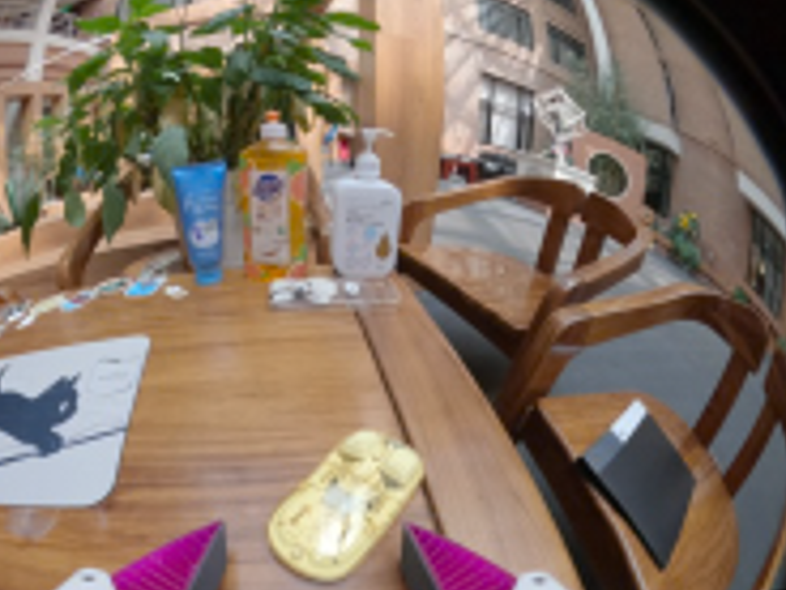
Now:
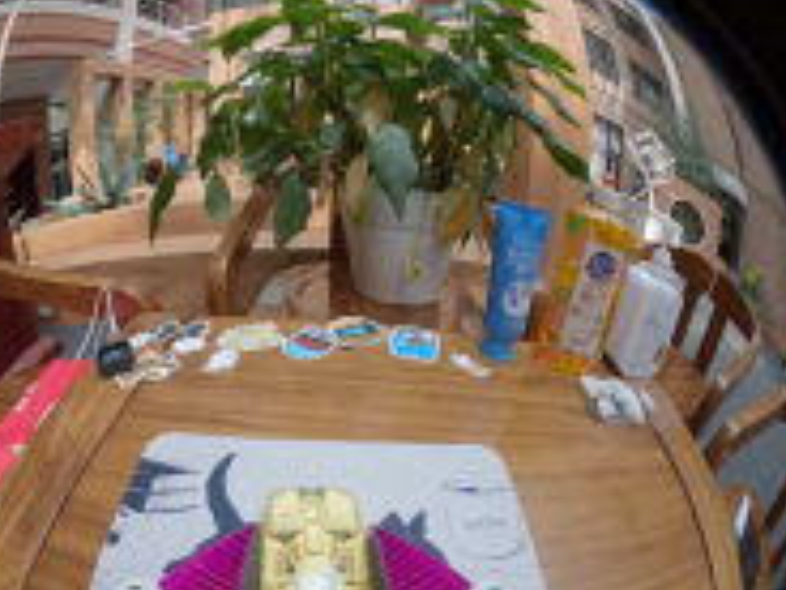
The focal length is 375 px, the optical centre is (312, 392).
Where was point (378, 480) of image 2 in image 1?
[67, 363]
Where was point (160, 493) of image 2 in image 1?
out of view
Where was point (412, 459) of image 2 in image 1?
[92, 349]
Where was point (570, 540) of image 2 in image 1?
[175, 385]
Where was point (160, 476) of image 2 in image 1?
out of view
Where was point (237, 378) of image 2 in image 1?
[29, 328]
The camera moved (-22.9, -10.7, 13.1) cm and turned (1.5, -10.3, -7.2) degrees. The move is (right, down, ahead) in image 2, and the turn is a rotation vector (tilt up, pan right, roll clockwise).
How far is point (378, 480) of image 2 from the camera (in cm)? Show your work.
In image 1: (67, 363)
Lens distortion: too large to triangulate
Estimated depth ≈ 23.6 cm
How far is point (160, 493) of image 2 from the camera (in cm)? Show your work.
In image 1: out of view, so can't triangulate
Estimated depth ≈ 22.5 cm
